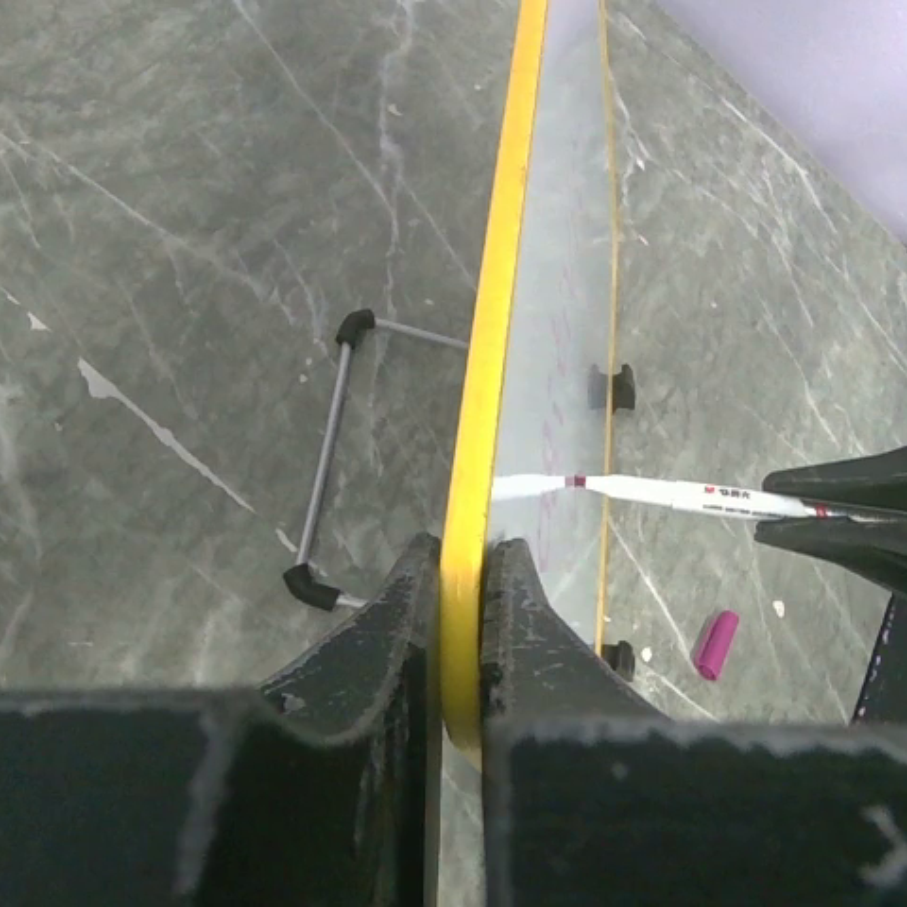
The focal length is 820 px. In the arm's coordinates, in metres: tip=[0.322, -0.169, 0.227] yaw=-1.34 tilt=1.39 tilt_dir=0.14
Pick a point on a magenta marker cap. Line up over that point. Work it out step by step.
Magenta marker cap: pixel (718, 632)
Spot straight below the gripper: (474, 554)
Offset right in the image ≈ 0.245 m
Offset up in the image ≈ 0.073 m (measured parallel to the ground, though from here the point appears below the landing spot)
Image right, in the arm's axes = (cos(yaw), sin(yaw)) = (cos(-1.34), sin(-1.34)) = (0.229, -0.973)
Image up, in the arm's axes = (-sin(yaw), cos(yaw)) = (0.973, 0.229)
Move = offset right * image right + offset up * image up = 0.245 * (0.229, -0.973) + 0.073 * (0.973, 0.229) = (0.127, -0.222) m
Target = tip + move = (0.322, -0.169) + (0.127, -0.222) = (0.449, -0.391) m
Length of the move = sqrt(0.127^2 + (-0.222)^2) = 0.256 m
Lined up before moving (within 0.02 m)? 0.256 >= 0.02, so no
